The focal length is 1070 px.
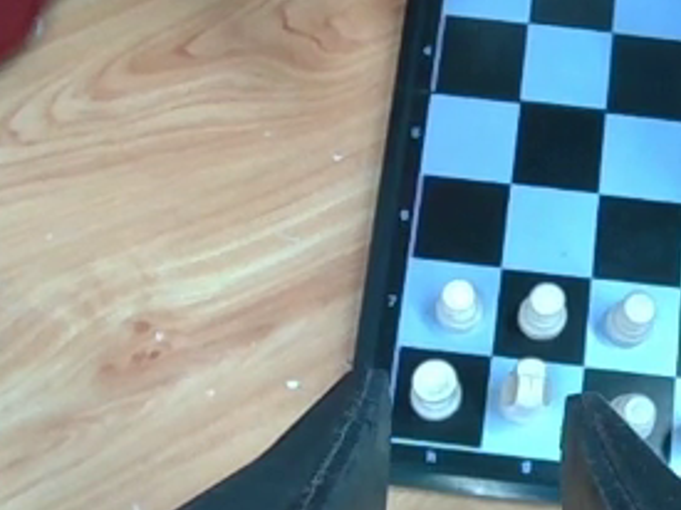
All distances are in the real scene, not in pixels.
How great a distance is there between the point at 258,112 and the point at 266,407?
112 millimetres

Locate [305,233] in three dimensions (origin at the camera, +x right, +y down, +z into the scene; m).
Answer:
(-0.011, -0.007, 0.397)

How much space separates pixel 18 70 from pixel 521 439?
0.777 ft

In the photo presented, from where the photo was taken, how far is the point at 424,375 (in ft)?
1.120

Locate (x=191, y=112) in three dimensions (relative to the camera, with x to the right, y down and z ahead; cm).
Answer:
(-5.5, -5.4, 41.6)

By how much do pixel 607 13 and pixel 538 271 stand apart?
10.5cm

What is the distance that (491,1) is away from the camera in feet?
1.318

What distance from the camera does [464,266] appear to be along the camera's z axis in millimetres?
372

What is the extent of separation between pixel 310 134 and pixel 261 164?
0.022 meters

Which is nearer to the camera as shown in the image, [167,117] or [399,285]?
[399,285]

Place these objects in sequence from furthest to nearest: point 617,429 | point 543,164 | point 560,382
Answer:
point 543,164 > point 560,382 > point 617,429

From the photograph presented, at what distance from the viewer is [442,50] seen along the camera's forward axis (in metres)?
0.398

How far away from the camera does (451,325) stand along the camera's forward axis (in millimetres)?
358

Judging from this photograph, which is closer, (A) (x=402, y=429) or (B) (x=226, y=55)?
(A) (x=402, y=429)

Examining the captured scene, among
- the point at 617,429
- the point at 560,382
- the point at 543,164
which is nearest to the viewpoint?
the point at 617,429

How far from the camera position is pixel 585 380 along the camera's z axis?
356 millimetres

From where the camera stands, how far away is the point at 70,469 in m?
0.379

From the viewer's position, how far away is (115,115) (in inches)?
16.46

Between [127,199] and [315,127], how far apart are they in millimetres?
74

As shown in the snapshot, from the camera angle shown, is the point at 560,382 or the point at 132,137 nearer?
the point at 560,382

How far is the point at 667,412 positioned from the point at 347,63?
0.179 m

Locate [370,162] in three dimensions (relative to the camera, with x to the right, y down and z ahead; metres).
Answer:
(0.012, -0.035, 0.403)

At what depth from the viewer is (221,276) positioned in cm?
39.5
